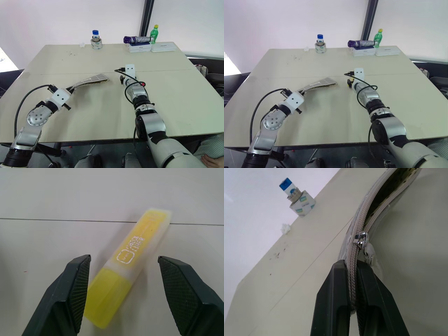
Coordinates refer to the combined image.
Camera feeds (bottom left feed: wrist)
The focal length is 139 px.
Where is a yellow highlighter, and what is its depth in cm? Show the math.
Location: (130, 270)
Edges: (112, 255), (140, 272)
Apparent size = sqrt((140 - 112)**2 + (272 - 255)**2) = 33 px
Physical size ~ 2.7 cm
Depth = focal length * physical size / apparent size = 139 * 2.7 / 33 = 11.4 cm
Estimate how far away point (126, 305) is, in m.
0.11
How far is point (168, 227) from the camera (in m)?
0.15
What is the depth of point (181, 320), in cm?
6.8
